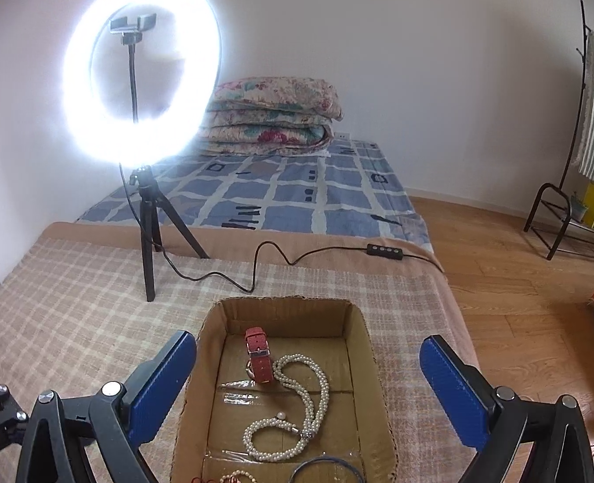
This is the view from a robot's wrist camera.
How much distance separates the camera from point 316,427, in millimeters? 222
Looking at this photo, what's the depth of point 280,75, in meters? 1.293
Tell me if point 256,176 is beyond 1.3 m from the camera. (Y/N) N
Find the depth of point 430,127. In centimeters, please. 133.1
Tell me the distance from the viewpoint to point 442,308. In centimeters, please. 36.7
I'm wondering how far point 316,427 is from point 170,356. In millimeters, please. 208
